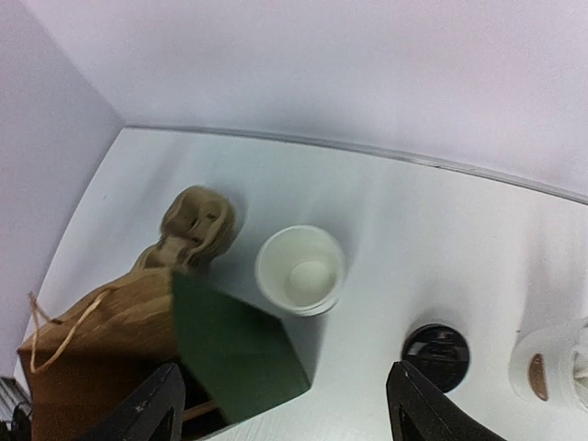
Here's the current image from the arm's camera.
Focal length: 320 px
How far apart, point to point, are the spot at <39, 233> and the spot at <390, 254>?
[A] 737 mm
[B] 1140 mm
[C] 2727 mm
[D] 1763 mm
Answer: [A]
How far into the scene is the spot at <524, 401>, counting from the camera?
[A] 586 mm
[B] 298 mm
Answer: [B]
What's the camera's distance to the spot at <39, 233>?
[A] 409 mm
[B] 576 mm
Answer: [B]
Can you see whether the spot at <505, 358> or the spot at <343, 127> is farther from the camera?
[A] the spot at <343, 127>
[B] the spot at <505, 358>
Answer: [A]
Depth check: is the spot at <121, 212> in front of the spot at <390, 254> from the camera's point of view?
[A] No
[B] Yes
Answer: [A]
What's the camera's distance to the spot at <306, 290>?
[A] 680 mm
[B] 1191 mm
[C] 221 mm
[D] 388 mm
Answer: [D]
